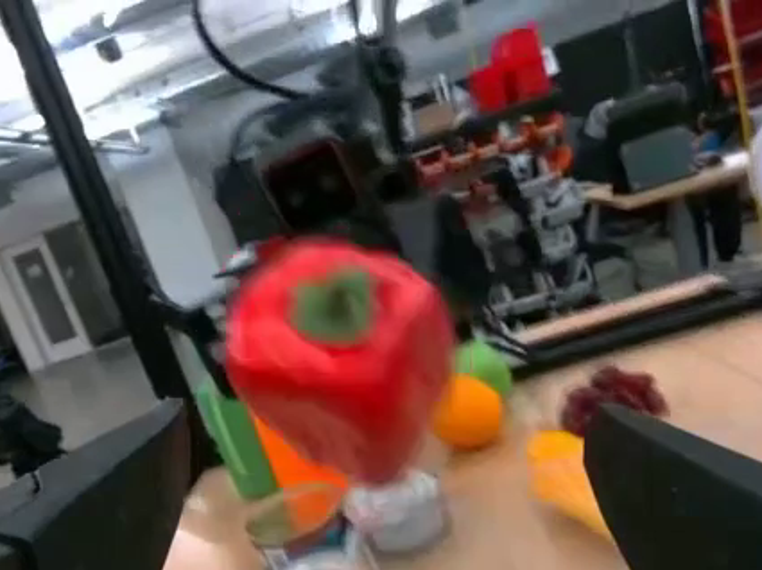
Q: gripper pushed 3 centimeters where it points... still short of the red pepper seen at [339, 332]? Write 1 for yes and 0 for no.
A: 1
